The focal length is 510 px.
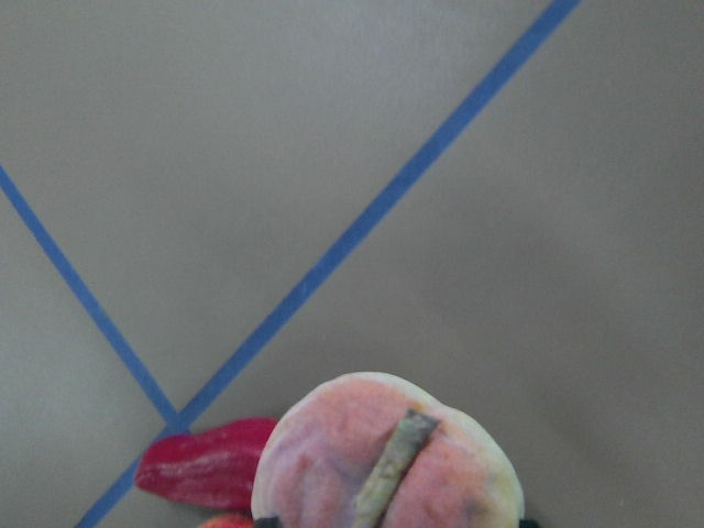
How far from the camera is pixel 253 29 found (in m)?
0.29

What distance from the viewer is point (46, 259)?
1.087 feet

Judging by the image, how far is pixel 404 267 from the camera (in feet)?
0.83

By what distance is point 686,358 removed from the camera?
212 mm

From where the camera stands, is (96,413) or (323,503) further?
(96,413)

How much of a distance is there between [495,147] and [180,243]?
0.601 ft

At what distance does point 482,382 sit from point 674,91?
15.4 cm

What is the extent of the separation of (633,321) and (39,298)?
0.34 m

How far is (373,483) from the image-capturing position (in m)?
0.16

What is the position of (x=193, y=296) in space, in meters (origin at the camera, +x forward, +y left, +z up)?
(0.293, 0.092, -0.020)

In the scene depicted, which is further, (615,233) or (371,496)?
(615,233)

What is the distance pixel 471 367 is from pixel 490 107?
125mm

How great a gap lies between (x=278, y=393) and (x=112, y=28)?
0.26 metres

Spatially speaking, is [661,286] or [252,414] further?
[252,414]

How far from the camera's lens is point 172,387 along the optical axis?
29.3 cm

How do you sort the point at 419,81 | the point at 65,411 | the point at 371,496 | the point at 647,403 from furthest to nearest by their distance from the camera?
1. the point at 65,411
2. the point at 419,81
3. the point at 647,403
4. the point at 371,496

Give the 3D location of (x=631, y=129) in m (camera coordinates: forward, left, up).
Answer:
(0.224, -0.124, 0.059)

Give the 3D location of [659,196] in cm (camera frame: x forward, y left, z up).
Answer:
(21.9, -13.3, 2.9)

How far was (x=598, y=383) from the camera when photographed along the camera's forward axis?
222 mm

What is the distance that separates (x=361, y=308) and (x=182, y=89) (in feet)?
0.57

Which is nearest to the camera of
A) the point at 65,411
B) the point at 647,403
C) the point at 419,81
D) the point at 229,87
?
the point at 647,403

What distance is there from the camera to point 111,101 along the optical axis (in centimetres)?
32.3

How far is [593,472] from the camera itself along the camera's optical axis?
221mm
